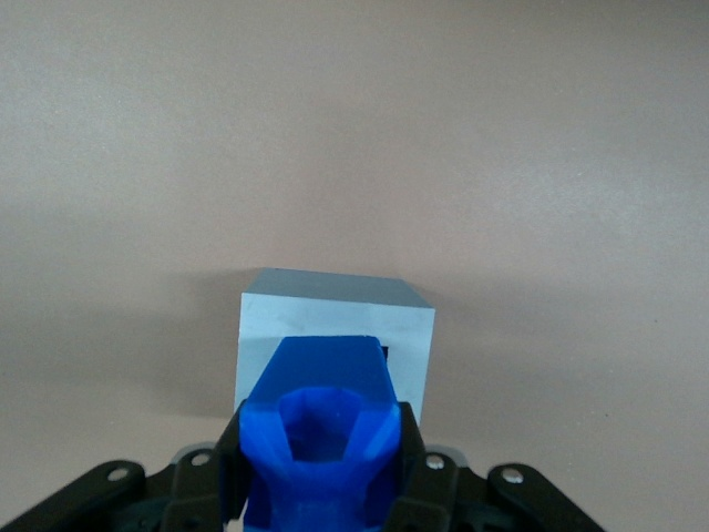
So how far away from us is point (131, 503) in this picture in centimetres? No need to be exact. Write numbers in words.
Ten centimetres.
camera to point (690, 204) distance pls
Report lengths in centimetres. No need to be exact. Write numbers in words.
Twenty-nine centimetres.
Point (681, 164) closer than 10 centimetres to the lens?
No.
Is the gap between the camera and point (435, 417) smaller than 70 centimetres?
Yes.
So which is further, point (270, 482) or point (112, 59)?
Point (112, 59).
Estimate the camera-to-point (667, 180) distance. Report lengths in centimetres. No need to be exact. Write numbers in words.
Twenty-nine centimetres.
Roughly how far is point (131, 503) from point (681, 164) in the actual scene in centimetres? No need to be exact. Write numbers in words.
Thirty-six centimetres.
